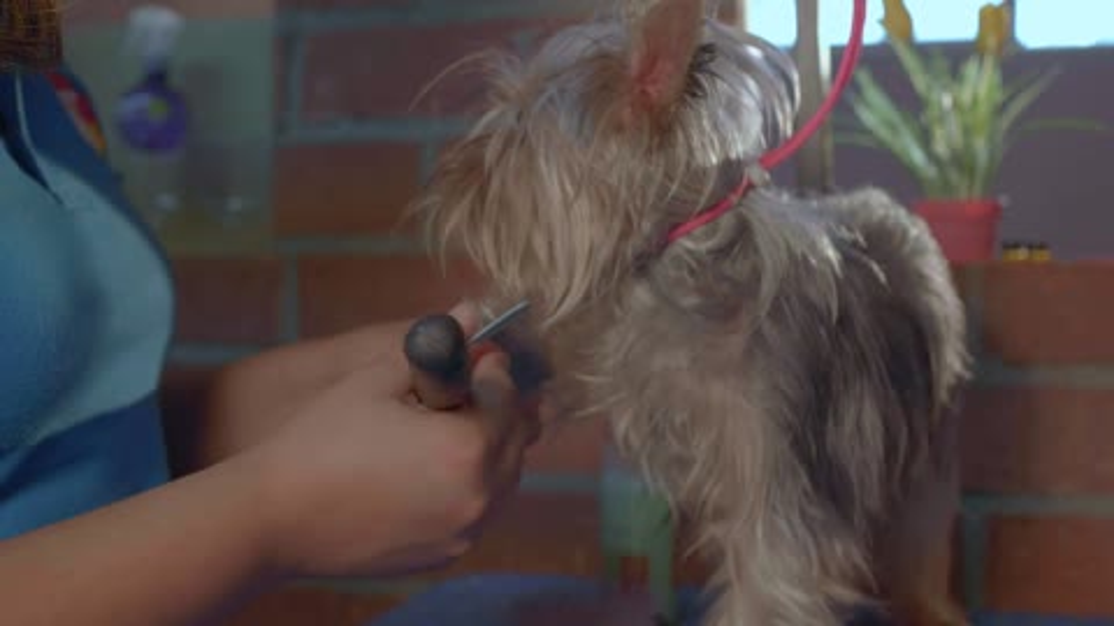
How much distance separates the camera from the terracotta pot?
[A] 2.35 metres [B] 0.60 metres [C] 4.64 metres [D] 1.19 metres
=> A
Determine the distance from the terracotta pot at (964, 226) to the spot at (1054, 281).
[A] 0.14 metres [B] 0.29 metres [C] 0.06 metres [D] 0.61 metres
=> A
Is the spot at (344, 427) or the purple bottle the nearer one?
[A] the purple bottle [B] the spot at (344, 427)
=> B
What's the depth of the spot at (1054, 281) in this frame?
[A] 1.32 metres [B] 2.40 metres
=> B
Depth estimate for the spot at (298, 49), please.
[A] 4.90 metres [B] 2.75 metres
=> B
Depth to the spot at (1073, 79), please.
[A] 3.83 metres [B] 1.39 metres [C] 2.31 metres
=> C
